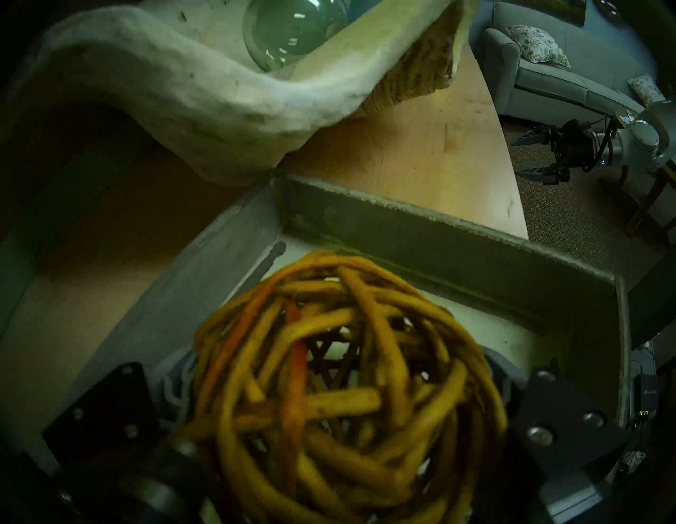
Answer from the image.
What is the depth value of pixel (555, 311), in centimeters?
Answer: around 12.3 centimeters
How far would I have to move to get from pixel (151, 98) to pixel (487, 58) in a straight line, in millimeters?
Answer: around 2717 millimeters
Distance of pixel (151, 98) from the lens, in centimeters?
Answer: around 7.8 centimeters
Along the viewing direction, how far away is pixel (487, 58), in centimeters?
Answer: around 178.3 centimeters
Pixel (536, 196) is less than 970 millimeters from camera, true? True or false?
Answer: false
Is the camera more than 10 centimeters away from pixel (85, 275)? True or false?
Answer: true
